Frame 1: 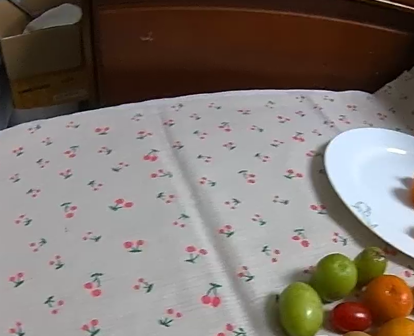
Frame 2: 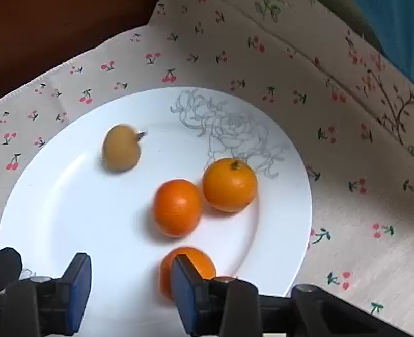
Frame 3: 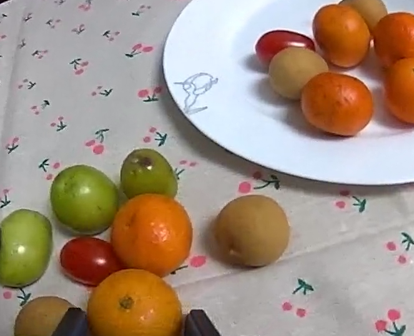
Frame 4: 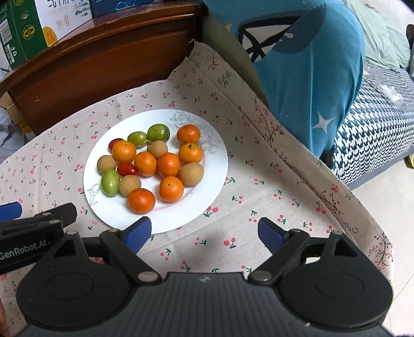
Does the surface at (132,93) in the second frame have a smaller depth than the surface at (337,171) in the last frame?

No.

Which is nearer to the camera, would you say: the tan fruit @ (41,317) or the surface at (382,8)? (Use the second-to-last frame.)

The tan fruit @ (41,317).

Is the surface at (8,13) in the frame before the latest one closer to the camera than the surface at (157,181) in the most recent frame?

No.

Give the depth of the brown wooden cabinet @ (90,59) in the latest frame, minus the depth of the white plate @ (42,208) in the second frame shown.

0.037 m.

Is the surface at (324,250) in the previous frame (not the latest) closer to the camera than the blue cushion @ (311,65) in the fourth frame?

No.

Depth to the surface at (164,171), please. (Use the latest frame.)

0.227 m.

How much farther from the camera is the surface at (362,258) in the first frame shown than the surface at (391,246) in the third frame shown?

0.067 m.

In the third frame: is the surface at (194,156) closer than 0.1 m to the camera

No.

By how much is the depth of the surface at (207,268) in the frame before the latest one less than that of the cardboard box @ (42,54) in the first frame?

0.350 m.

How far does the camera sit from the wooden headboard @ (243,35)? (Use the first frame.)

0.451 m.

